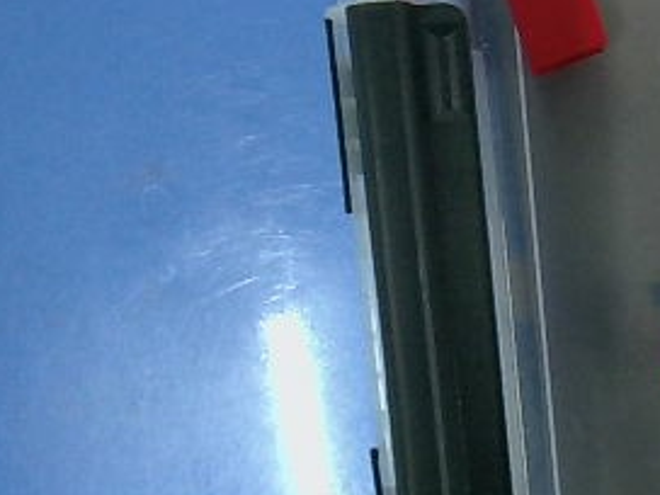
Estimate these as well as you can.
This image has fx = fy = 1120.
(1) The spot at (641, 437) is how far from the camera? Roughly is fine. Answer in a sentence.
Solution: The spot at (641, 437) sits about 18 inches away.
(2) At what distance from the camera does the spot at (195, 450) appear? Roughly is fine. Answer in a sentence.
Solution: It's 20 inches away.
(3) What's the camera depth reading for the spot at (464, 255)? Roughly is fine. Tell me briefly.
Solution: 12 inches from the camera.
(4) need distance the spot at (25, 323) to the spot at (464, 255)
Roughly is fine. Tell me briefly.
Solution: approx 10 inches
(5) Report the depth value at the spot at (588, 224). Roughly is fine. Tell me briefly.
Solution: Maybe 18 inches.
